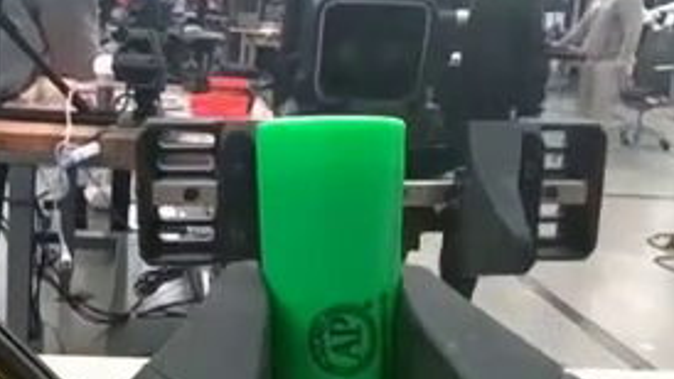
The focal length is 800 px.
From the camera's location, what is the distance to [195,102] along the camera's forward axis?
181.6 centimetres

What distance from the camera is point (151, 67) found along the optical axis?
1.650 m

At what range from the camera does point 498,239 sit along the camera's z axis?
32.1 centimetres

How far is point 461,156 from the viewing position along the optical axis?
344mm

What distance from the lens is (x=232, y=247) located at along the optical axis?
31.8 cm

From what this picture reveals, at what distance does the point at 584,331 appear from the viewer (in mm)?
2908

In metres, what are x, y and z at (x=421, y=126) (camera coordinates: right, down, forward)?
(0.035, -0.027, 0.345)

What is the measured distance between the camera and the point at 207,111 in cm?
177.7

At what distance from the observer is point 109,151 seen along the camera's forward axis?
158.0 centimetres

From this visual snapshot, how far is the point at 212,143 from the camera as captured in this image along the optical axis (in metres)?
0.312
